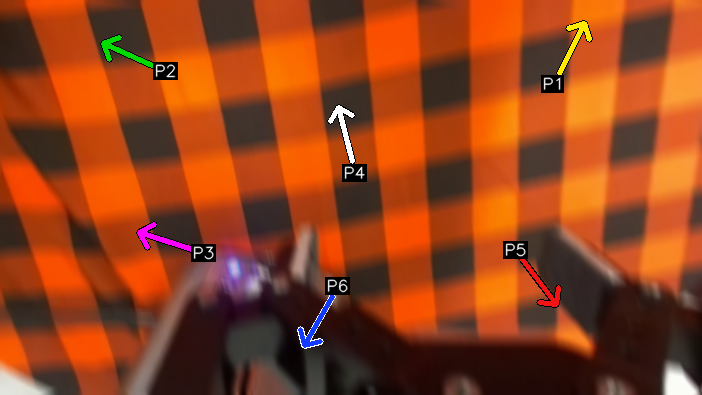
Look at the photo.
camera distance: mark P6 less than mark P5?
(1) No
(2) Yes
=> 2
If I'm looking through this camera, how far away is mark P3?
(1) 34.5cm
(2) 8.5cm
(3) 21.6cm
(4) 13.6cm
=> 1
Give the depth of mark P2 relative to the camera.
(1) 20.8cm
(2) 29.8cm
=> 2
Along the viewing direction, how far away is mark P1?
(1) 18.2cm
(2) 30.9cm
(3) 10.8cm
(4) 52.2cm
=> 2
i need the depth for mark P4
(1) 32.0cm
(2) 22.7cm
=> 1
